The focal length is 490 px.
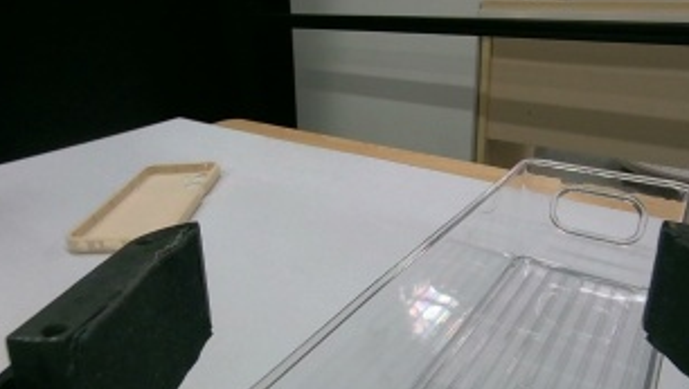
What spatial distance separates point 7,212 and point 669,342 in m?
0.515

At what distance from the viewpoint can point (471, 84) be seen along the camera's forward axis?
1.526m

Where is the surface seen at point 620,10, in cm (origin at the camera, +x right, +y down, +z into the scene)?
(68.7, -46.1, 117.5)

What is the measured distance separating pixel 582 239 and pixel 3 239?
0.433m

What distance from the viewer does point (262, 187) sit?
484mm

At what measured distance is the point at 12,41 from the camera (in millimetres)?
1287

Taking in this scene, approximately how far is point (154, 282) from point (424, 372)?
0.632 ft

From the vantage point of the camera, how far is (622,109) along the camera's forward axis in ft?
4.226

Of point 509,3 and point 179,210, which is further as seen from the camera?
point 509,3

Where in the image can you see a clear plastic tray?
(494, 347)

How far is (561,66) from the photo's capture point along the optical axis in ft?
4.439

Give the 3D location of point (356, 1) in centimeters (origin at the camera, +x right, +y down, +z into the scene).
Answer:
(4.5, -64.7, 165.8)

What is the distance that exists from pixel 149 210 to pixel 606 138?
1298mm

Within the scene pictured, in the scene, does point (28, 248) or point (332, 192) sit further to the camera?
point (332, 192)

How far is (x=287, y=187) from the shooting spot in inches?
18.93

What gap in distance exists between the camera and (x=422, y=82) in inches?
63.97

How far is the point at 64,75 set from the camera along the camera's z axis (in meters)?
1.389
